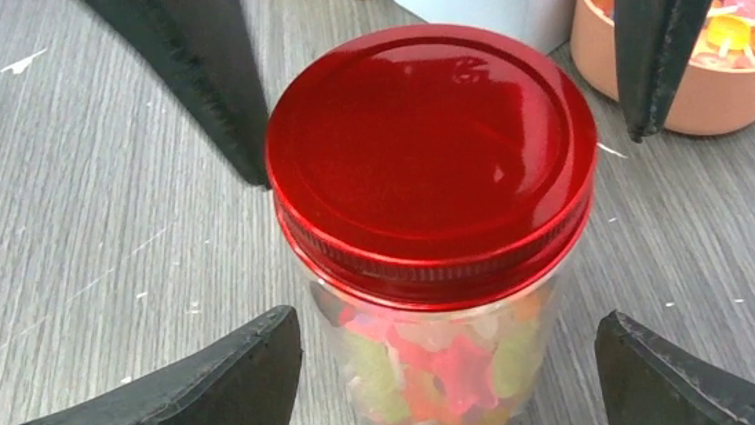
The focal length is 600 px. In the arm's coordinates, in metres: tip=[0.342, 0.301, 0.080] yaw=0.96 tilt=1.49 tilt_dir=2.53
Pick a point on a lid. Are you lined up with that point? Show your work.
Lid: at (430, 129)
Spot straight below the gripper: (446, 325)
Offset right in the image ~ -0.005 m
Offset up in the image ~ 0.012 m
Image right, in the arm's axes = (cos(yaw), sin(yaw)) = (cos(0.96), sin(0.96)) = (0.574, 0.819)
Image up, in the arm's axes = (-sin(yaw), cos(yaw)) = (-0.819, 0.574)
Move = offset right * image right + offset up * image up = -0.005 * (0.574, 0.819) + 0.012 * (-0.819, 0.574) = (-0.013, 0.003) m
Target = tip + move = (0.342, 0.301) + (-0.013, 0.003) = (0.329, 0.304) m
Distance to move = sqrt((-0.013)**2 + 0.003**2) = 0.013 m
Lined up (within 0.02 m)? 0.013 < 0.02, so yes
